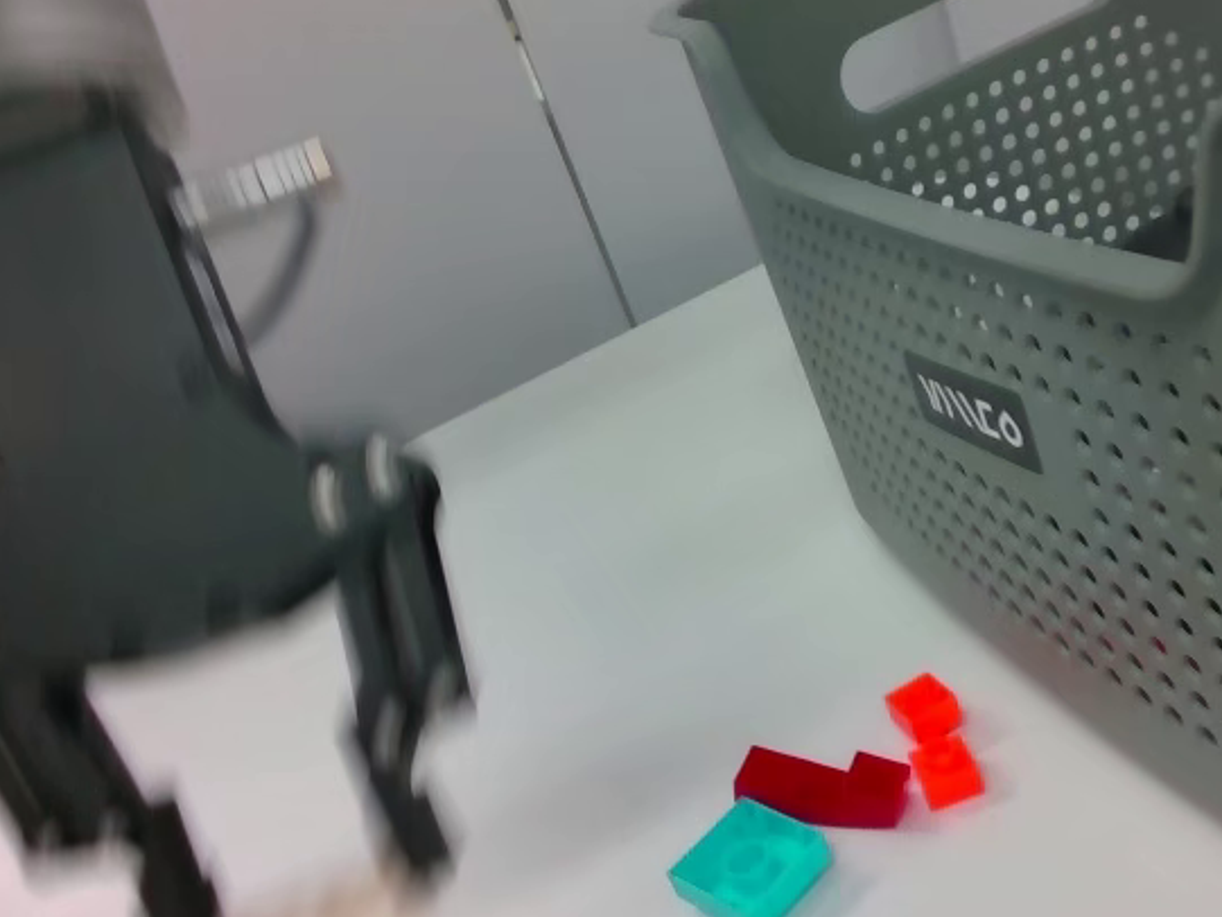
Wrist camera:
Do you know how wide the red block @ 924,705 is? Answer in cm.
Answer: 1.7 centimeters
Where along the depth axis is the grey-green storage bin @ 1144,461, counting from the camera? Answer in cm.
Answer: 27.5 centimeters
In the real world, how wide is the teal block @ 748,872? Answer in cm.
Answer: 3.3 centimeters
